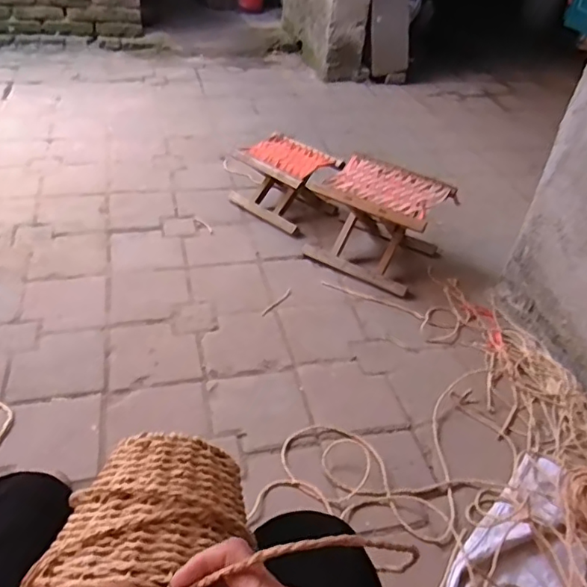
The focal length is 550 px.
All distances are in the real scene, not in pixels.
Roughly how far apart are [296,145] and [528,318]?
0.876 metres

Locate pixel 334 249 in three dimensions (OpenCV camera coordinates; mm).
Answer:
(122, -131, 1612)

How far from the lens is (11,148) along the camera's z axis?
77.68 inches

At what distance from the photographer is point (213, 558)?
32.3cm

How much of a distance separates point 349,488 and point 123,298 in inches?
29.01

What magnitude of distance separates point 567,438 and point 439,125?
166.4cm

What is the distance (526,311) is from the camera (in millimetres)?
1459

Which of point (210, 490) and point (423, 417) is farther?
point (423, 417)

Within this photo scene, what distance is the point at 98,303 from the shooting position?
1.363 m

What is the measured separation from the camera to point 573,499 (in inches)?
40.37

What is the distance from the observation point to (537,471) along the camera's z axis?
111.8cm

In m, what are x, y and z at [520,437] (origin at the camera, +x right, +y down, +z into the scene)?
(0.492, 0.311, 1.187)

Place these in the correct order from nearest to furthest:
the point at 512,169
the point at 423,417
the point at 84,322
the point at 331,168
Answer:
the point at 423,417, the point at 84,322, the point at 331,168, the point at 512,169

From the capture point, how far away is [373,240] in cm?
170.3

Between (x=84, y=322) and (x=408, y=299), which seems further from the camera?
(x=408, y=299)

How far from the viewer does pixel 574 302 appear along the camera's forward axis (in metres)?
1.307

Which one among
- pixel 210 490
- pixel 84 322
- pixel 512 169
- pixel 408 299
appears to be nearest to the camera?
pixel 210 490

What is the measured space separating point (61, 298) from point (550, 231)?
1.222 metres

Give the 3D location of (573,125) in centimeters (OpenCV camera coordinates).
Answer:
(62.7, -37.7, 122.7)

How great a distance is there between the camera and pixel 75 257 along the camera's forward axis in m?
1.508

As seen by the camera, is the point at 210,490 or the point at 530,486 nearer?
the point at 210,490

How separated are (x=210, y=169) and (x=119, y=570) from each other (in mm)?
1742

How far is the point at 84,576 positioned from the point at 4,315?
108.4 centimetres
